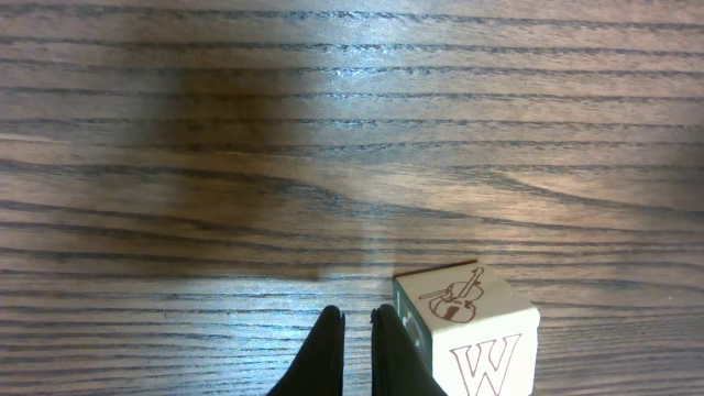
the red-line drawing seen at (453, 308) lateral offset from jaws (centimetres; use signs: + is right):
2.7
